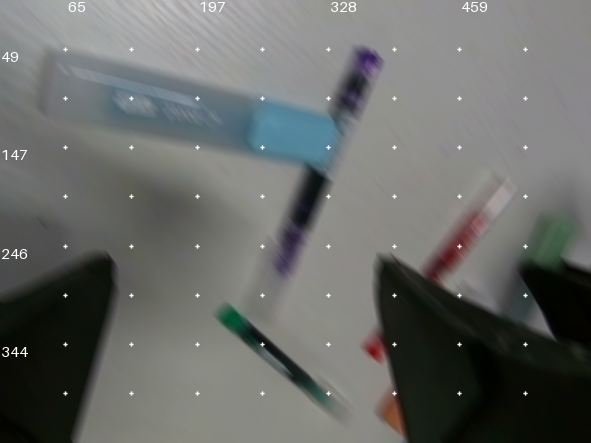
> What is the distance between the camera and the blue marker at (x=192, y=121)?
170 millimeters.
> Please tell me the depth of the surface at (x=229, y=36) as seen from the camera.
178 millimeters.
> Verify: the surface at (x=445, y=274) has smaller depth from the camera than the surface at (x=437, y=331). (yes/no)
No.
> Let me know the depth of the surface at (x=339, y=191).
242 millimeters.
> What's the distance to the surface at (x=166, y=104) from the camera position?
163 millimeters.
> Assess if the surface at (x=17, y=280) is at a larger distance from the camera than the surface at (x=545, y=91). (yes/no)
No.
